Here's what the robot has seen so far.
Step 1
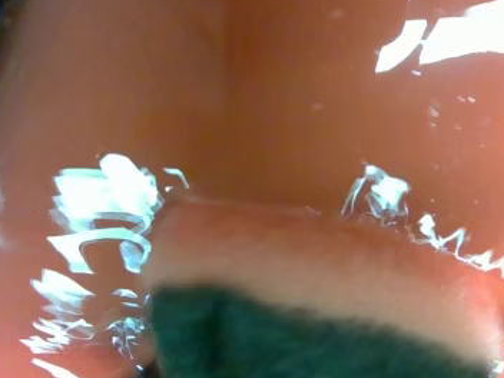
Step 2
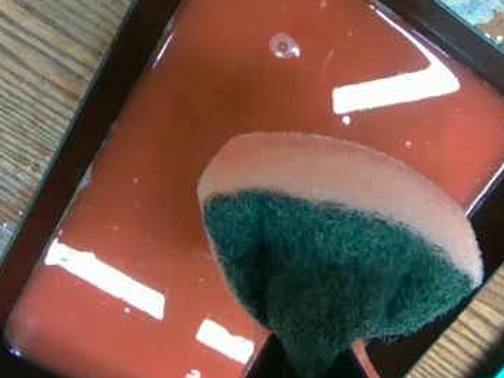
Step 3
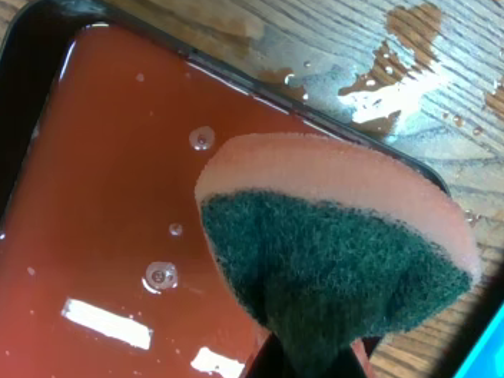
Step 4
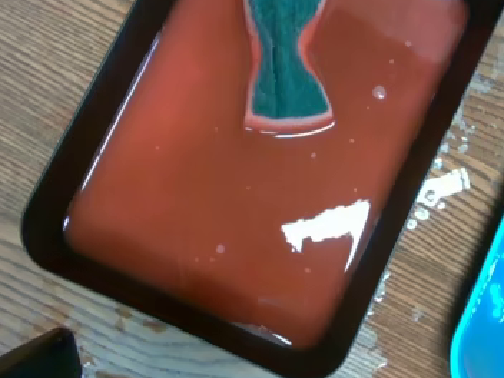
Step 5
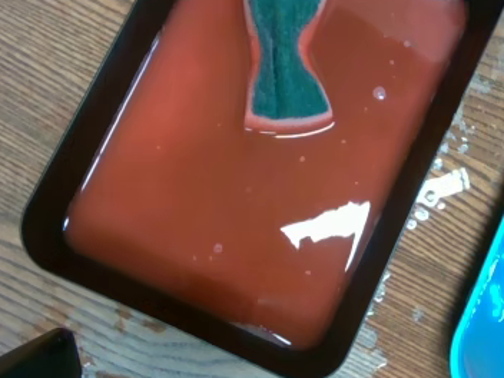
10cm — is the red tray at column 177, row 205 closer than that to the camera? no
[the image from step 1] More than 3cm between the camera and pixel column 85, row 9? yes
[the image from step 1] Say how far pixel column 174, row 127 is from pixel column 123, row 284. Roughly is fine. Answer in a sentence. They're about 3cm apart.
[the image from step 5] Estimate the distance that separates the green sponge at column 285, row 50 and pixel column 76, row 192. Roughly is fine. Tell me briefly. Around 15cm.
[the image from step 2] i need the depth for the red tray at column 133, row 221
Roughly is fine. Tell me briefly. Approximately 24cm.
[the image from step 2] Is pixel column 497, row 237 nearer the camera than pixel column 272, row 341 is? no
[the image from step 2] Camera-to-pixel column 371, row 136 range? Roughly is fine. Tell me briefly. Close to 22cm.
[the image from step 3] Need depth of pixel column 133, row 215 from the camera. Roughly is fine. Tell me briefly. 23cm or so.
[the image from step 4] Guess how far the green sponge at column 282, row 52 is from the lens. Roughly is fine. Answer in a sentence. It's roughly 27cm from the lens.
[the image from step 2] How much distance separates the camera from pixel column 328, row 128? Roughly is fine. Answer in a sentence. Its depth is about 22cm.
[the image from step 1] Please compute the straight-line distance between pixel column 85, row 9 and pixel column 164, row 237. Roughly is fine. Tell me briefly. About 4cm apart.
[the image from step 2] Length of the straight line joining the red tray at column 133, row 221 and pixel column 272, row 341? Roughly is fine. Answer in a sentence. I get 17cm.
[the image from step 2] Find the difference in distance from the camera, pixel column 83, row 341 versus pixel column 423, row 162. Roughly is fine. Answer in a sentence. Depth difference is 4cm.
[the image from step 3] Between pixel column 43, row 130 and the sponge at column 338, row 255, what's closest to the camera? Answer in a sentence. The sponge at column 338, row 255 is nearer the lens.
